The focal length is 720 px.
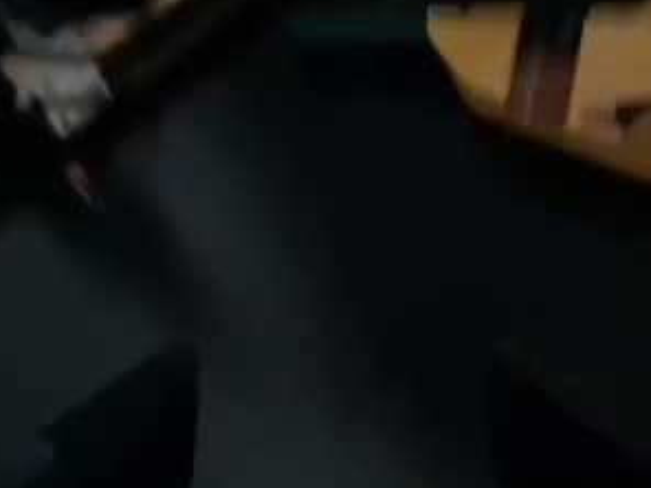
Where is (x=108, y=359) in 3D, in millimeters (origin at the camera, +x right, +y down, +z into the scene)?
(-126, 67, 405)

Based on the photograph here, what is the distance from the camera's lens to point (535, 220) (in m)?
0.368

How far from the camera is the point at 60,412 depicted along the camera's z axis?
1.296 ft

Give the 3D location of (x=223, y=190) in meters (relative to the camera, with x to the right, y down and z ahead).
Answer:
(-0.066, -0.034, 0.453)

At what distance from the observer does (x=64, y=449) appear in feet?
0.222

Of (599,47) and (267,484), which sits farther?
(599,47)

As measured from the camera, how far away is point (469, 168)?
0.400 m

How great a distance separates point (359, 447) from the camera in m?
0.330

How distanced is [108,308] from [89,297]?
0.76 inches

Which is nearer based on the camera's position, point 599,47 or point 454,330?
point 454,330

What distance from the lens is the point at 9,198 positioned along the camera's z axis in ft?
1.711

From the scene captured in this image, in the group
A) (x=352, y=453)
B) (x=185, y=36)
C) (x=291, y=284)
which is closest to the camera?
(x=352, y=453)

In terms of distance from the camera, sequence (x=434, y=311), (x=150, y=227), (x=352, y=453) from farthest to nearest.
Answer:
(x=150, y=227)
(x=434, y=311)
(x=352, y=453)

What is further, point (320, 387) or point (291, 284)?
point (291, 284)

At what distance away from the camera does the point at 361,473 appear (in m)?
0.323

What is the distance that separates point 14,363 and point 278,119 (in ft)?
0.752

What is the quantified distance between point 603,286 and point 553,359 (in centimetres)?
4.3

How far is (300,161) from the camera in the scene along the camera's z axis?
44.5cm

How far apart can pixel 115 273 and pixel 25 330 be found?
0.226 feet

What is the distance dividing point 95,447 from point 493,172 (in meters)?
0.349

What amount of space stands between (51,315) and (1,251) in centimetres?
8.7

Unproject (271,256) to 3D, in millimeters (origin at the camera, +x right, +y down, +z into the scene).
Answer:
(-32, 7, 410)

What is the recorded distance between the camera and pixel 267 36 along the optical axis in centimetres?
52.8
